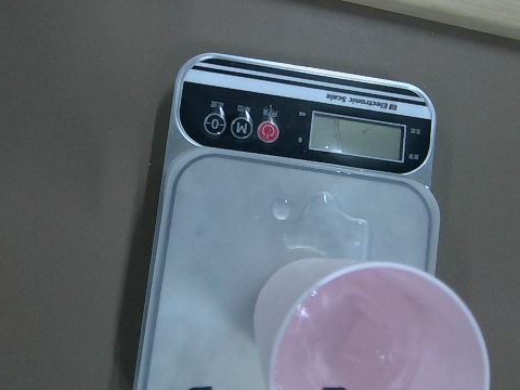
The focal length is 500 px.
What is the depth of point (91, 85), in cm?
28.3
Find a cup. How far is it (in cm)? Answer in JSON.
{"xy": [378, 330], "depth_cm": 21.9}
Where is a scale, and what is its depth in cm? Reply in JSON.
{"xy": [294, 161], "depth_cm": 25.6}
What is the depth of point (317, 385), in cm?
22.1
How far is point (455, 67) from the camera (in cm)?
31.1
